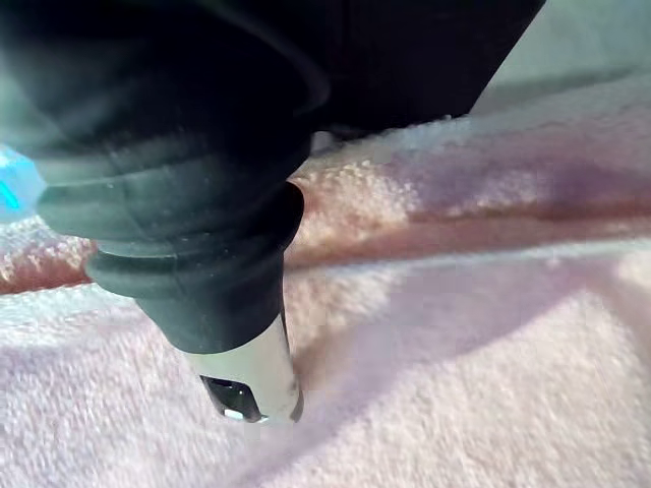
Operator: camera to pixel [139, 215] distance pls
[metres]
Robot: The camera sees pixel [139, 215] at a depth of 0.047 metres.
Operator: Which is at less depth: pixel [58, 48] or pixel [225, 252]?
Robot: Between pixel [58, 48] and pixel [225, 252], the one more in the foreground is pixel [58, 48].
Operator: Are the camera and pixel [440, 18] separated by more than 0.048 metres? (yes/no)
Robot: Yes
